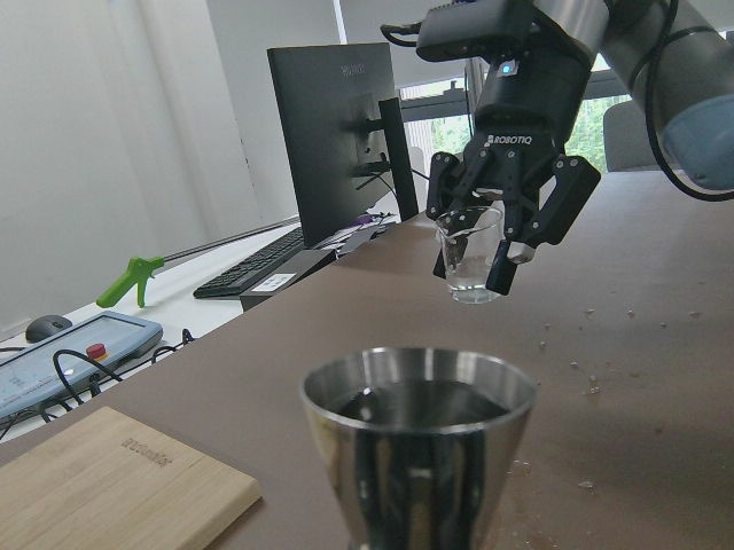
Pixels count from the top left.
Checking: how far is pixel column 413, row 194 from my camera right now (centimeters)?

108.4 centimeters

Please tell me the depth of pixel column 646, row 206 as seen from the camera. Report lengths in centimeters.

88.0 centimeters

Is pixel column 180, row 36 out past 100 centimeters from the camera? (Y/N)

Y

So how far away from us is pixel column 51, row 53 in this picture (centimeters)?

227.8 centimeters

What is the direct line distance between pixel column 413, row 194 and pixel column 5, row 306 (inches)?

77.5 inches

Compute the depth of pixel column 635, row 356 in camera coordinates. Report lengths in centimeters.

48.6 centimeters

